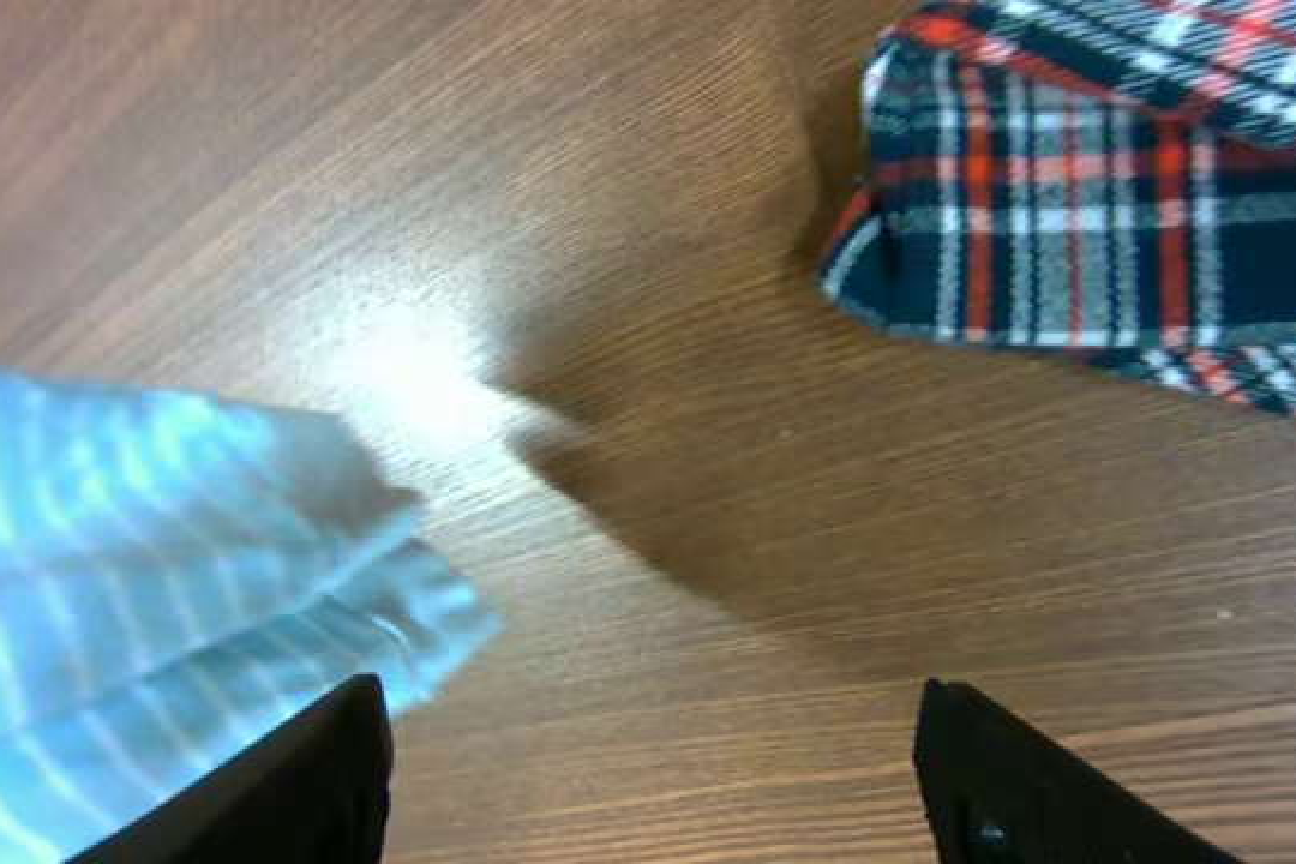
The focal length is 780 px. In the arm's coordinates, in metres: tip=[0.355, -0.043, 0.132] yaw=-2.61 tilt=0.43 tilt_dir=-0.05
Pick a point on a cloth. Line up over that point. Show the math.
Cloth: pixel (1150, 202)
Going straight down, the gripper lands at: (853, 462)
Gap right in the picture ≈ 0.063 m
Gap up in the picture ≈ 0.068 m
Picture right, in the arm's axes = (cos(yaw), sin(yaw)) = (cos(-2.61), sin(-2.61)) = (-0.862, -0.507)
Picture up, in the arm's axes = (-sin(yaw), cos(yaw)) = (0.507, -0.862)
Move = gap right × picture right + gap up × picture up = 0.063 × (-0.862, -0.507) + 0.068 × (0.507, -0.862) = (-0.020, -0.091) m
Target = tip + move = (0.355, -0.043) + (-0.020, -0.091) = (0.335, -0.134) m
Distance to move = √((-0.020)² + (-0.091)²) = 0.093 m
Lined up already (within 0.02 m)? 0.093 ≥ 0.02, so no
